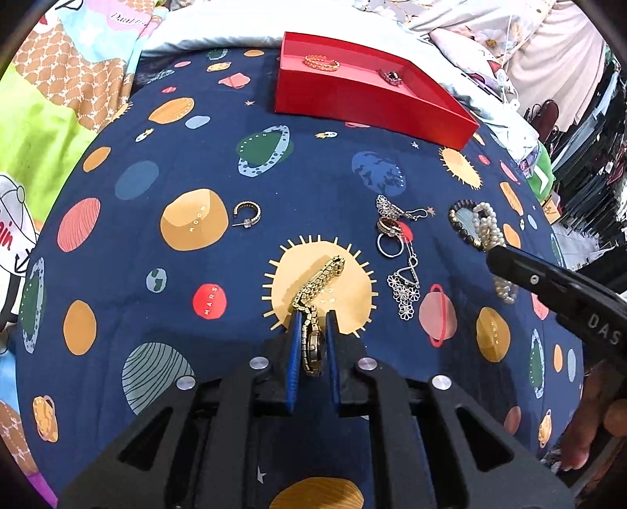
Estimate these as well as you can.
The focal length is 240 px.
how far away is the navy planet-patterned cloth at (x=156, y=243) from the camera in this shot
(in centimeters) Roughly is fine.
13cm

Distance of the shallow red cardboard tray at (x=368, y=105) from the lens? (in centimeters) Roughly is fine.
20cm

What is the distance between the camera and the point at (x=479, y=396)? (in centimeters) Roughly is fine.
12cm

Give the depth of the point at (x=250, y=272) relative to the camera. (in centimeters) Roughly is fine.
13cm

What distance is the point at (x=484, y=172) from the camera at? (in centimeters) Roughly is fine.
26cm

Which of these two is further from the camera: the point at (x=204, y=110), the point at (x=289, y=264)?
The point at (x=204, y=110)

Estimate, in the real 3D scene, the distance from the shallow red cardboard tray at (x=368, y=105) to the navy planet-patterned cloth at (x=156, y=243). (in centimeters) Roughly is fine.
22cm

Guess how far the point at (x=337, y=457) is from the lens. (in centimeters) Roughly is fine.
10cm

